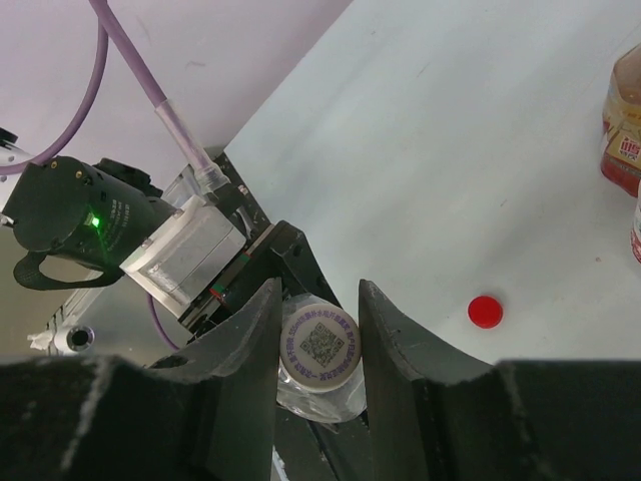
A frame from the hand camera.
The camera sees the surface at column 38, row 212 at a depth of 0.214 m.
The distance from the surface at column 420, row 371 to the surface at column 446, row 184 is 0.429 m.
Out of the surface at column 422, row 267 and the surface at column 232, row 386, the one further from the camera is the surface at column 422, row 267.
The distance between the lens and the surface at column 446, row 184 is 0.467 m.
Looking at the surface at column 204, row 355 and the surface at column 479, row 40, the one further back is the surface at column 479, row 40.
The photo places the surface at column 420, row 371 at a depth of 0.068 m.
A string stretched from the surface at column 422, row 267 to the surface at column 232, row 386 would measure 0.401 m.
